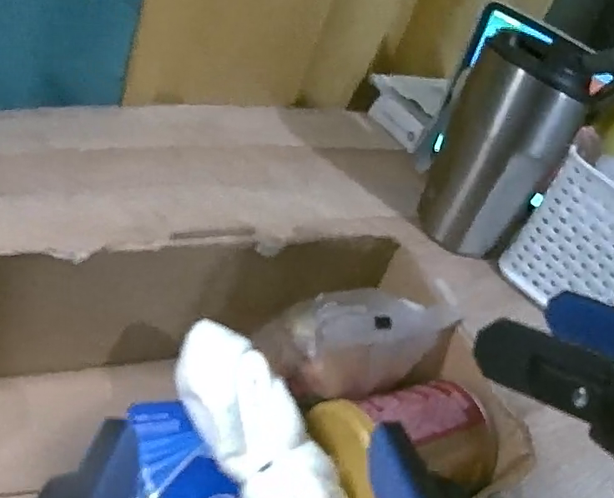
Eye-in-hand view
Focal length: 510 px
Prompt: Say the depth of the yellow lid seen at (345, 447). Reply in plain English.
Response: That's 16.6 cm.

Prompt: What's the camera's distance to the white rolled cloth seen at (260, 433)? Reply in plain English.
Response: Its depth is about 15.6 cm.

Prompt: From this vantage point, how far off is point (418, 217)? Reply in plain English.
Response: Point (418, 217) sits about 39.9 cm away.

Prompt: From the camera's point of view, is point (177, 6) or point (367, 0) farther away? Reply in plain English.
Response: Point (367, 0), by depth.

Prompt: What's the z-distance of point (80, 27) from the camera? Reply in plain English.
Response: That's 33.4 cm.

